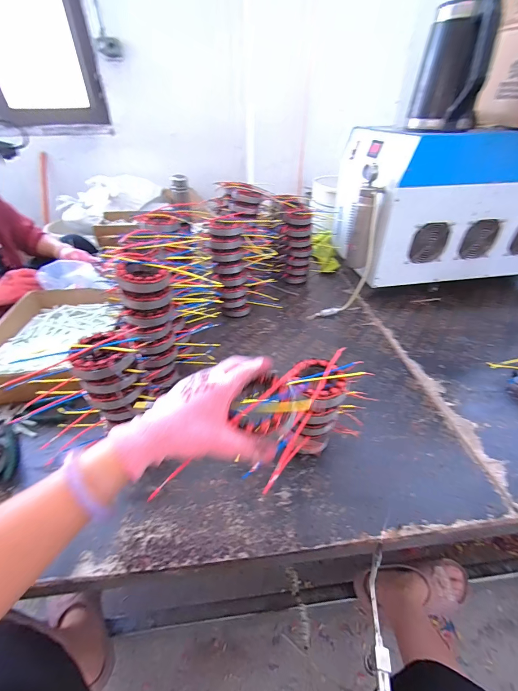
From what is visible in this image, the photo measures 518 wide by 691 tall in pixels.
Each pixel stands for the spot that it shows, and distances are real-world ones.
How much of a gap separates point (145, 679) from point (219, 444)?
81.9 centimetres

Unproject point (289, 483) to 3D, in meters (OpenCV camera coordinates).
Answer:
(0.048, 0.220, 0.481)

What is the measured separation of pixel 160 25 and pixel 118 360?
1.835m

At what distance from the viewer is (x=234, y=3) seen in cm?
138.1

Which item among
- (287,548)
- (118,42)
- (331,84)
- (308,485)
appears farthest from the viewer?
(118,42)

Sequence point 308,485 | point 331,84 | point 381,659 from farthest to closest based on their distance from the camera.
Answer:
point 331,84
point 308,485
point 381,659

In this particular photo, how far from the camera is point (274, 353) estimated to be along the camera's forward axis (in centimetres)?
74.0

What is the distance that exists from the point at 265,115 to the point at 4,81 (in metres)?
1.062

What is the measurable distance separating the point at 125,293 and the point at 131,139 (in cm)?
167.8

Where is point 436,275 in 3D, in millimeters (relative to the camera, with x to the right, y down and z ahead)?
(527, -209, 898)

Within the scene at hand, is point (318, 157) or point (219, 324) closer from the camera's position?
point (219, 324)

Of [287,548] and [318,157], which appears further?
[318,157]

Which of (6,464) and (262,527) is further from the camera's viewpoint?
(6,464)

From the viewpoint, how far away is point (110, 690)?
670 mm

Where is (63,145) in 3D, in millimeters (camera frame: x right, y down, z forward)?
(-1019, -1043, 1573)

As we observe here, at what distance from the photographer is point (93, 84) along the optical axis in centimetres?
150.0

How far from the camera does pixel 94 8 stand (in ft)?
4.256

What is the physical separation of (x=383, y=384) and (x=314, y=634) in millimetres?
643

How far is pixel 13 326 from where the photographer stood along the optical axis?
0.678m

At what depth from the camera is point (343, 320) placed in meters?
0.836

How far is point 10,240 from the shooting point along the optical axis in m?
1.002

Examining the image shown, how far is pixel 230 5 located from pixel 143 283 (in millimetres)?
1724

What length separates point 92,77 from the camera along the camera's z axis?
4.859ft
